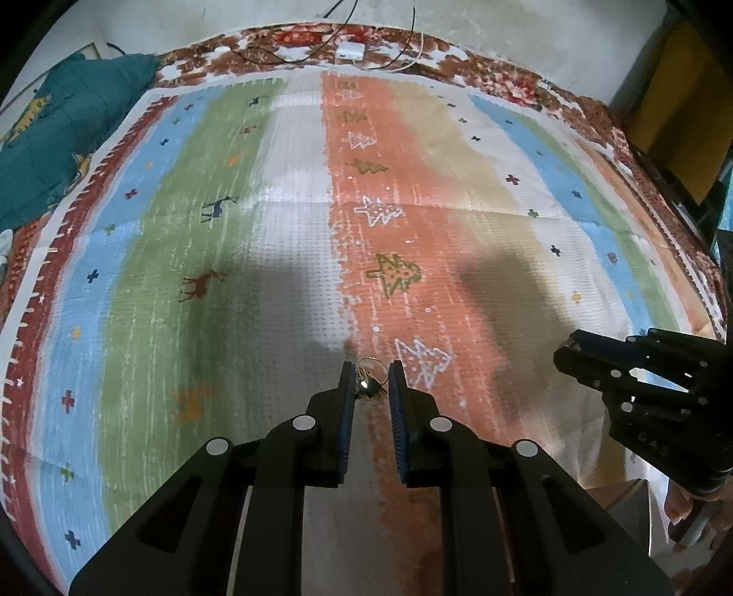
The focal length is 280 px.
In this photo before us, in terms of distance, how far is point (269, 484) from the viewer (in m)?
0.053

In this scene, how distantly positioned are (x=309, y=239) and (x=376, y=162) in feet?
0.437

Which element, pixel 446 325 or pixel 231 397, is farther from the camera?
pixel 446 325

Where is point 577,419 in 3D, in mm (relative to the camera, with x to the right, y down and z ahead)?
(167, 94, 169)

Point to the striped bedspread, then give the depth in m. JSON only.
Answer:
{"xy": [284, 257], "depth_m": 0.199}

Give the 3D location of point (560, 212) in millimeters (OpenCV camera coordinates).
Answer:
(250, -120, 299)

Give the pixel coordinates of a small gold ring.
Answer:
(369, 383)

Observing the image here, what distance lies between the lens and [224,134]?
276 millimetres

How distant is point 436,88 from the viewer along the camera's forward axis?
0.460 m

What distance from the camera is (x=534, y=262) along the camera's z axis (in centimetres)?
24.3

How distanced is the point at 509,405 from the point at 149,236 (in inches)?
12.72

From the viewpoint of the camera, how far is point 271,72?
408 mm

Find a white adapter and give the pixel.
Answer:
[351, 50]

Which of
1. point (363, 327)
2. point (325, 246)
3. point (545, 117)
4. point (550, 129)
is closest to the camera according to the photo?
point (363, 327)

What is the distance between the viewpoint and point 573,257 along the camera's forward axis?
0.260m

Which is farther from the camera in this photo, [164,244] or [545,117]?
[545,117]

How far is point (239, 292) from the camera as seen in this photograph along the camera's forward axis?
179mm

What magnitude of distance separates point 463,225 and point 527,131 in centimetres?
42.3

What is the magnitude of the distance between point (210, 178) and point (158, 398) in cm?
21.3

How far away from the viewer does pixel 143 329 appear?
151mm
